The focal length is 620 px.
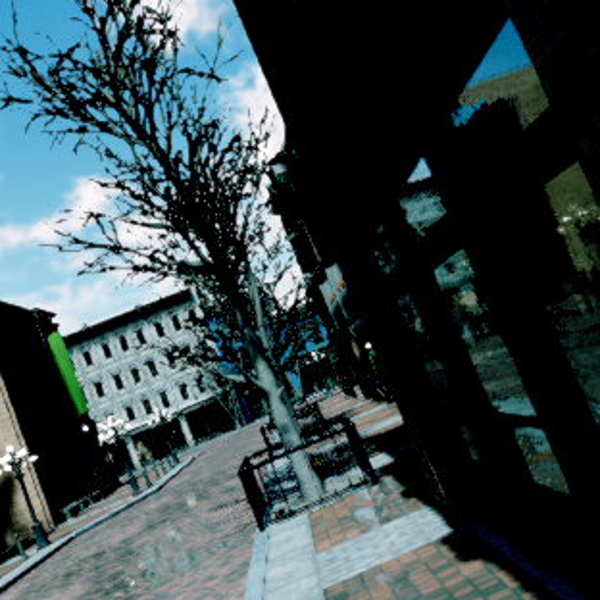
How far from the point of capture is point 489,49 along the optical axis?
2.68m

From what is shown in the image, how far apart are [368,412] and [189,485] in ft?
24.7

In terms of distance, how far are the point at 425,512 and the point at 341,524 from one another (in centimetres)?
157

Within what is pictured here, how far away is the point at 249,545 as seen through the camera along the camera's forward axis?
9880 mm

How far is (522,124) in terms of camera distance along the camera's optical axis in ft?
8.69

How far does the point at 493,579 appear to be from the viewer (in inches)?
190

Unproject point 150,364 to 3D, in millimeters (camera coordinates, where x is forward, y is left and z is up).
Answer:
(55313, 13347, -5954)

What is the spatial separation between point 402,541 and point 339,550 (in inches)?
36.6

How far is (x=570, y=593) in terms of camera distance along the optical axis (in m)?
3.97

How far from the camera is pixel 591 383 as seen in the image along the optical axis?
2933mm

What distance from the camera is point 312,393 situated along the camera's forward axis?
55.8m

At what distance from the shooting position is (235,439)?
137ft

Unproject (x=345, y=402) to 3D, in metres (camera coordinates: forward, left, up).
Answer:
(31.24, -2.32, -5.34)

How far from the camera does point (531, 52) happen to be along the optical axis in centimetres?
188

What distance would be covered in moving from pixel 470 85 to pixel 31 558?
20871 mm

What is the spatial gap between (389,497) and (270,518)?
8.77 feet

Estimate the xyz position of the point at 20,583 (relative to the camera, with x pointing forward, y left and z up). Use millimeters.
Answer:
(16001, 7294, -7452)

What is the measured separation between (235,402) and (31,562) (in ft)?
115
